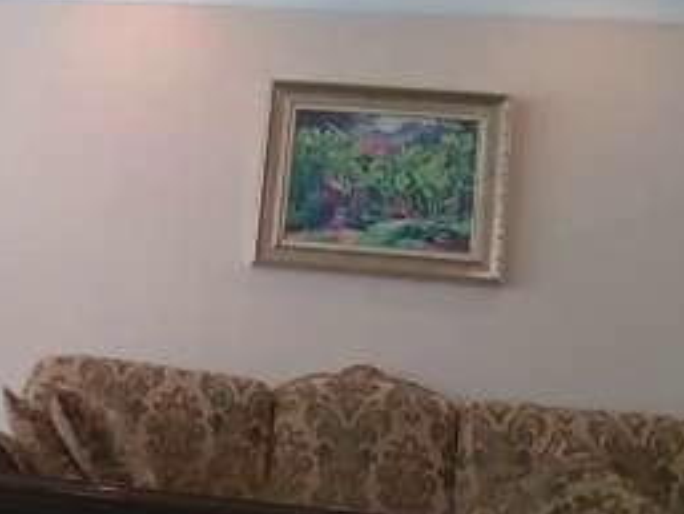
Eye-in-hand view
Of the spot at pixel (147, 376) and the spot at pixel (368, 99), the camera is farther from the spot at pixel (368, 99).
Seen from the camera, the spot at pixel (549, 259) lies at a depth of 3.5 meters.
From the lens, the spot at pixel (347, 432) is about 3.0 meters away.
